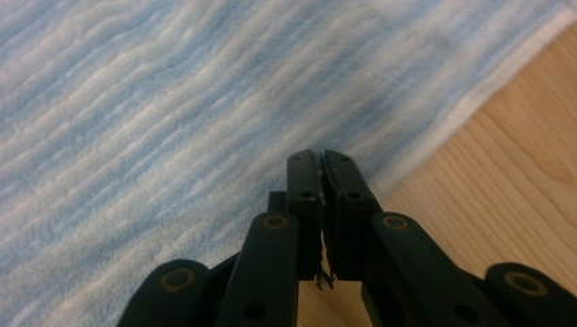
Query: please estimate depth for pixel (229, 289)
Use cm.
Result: Approximately 5.3 cm.
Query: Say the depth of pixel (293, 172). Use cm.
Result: Approximately 8.5 cm.
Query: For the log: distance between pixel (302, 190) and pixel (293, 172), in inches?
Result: Approximately 0.3 in.
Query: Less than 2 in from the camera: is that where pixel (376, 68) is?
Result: No.
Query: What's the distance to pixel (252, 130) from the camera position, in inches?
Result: Approximately 4.4 in.
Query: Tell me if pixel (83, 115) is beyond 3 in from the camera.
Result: Yes.
